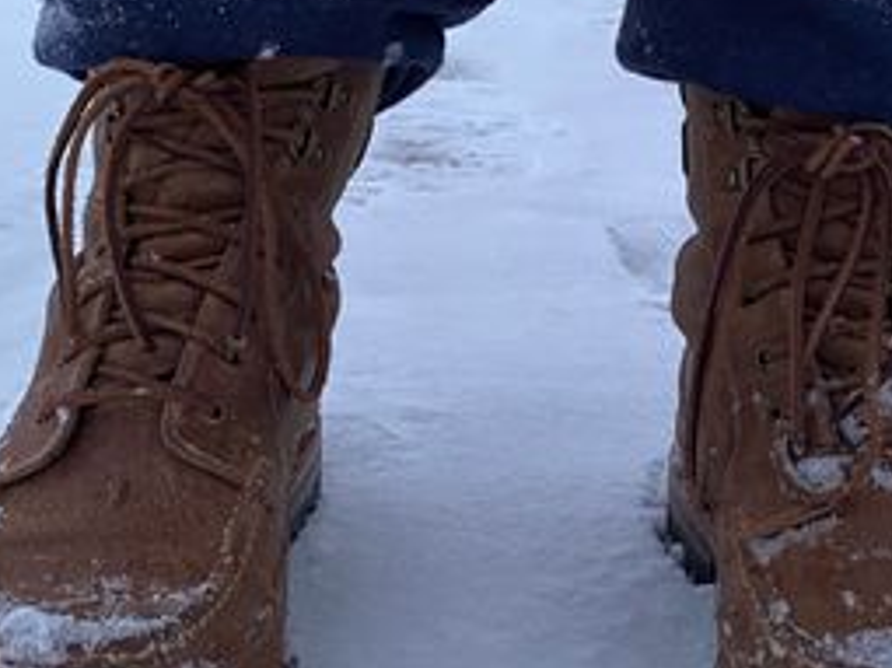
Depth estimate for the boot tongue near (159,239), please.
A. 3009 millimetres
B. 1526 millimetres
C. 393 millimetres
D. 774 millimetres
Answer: D.
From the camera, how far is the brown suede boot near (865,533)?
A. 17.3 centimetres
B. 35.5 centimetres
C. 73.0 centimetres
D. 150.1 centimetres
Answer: C.
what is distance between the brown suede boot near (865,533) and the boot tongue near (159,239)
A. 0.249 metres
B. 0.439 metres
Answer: A.
